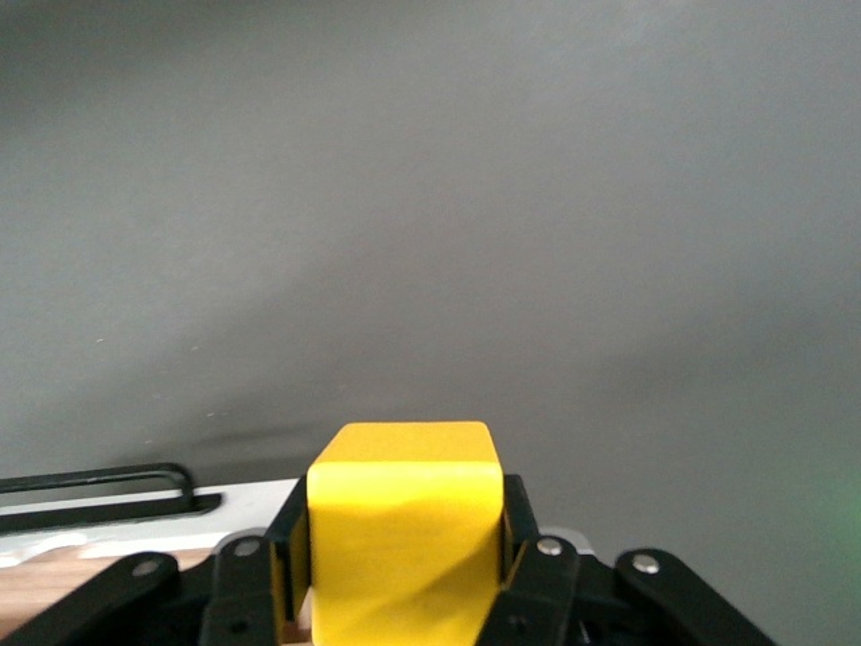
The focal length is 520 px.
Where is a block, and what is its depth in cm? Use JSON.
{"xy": [405, 497], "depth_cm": 13.7}
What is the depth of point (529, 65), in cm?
47.7
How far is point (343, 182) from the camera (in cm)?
48.8
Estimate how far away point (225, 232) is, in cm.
49.1
